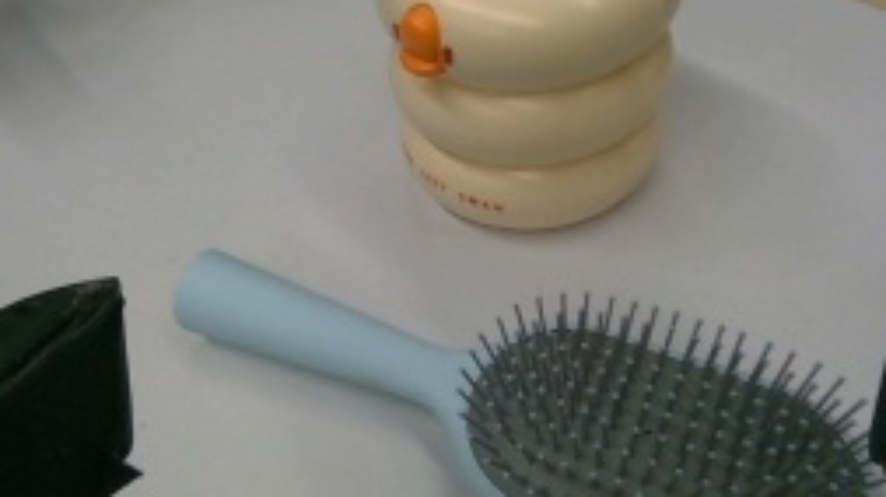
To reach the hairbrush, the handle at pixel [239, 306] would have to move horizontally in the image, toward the right.
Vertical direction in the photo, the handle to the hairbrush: down.
